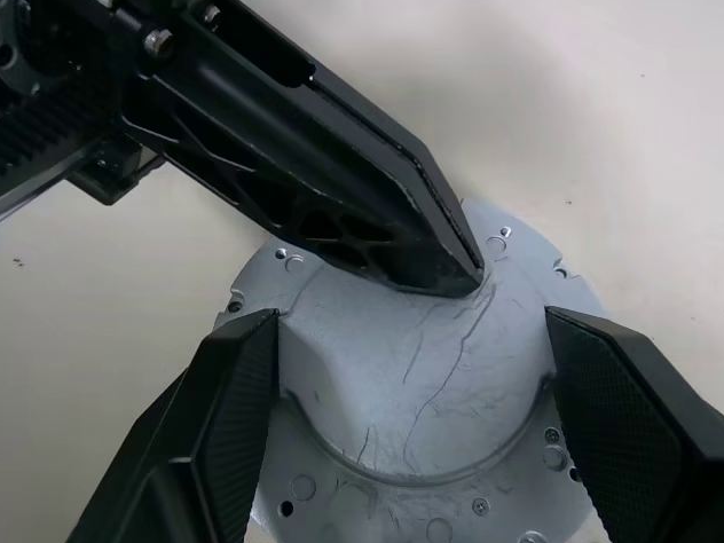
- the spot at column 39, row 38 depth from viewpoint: 2.9in
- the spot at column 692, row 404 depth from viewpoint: 2.5in
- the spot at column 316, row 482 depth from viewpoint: 3.4in
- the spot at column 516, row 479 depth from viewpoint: 3.4in
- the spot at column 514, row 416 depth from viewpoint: 3.5in
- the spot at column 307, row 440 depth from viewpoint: 3.5in
